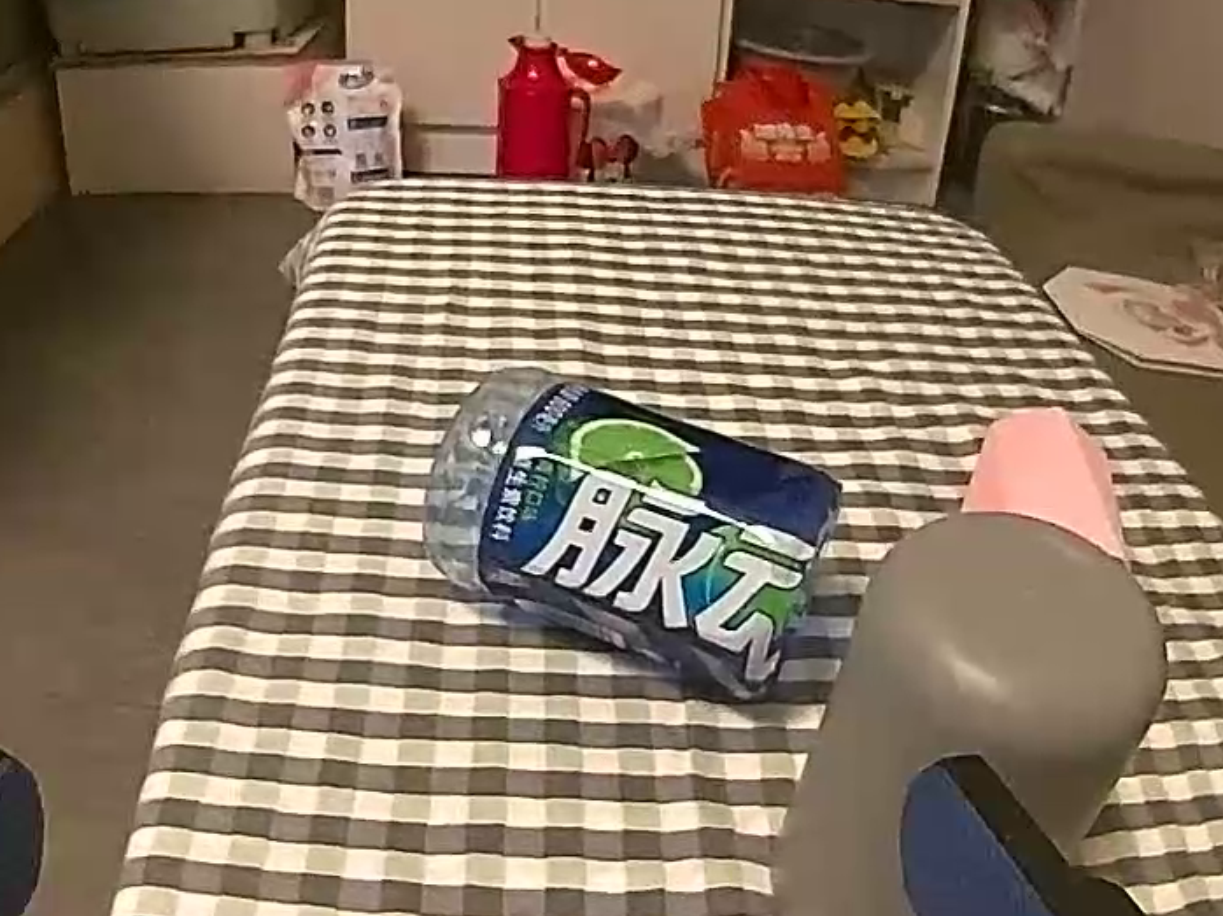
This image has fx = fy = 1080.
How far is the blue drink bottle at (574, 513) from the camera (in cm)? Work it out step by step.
True size ≈ 11.1 cm
Endpoints: (434, 462), (811, 600)
Size in pixels = √((811 - 434)² + (600 - 462)²) = 401 px
Depth = focal length × true size / size in pixels = 1080 × 11.1 / 401 = 29.9 cm
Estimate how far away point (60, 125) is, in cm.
194.3
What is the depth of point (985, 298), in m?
0.531
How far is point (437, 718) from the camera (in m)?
0.300
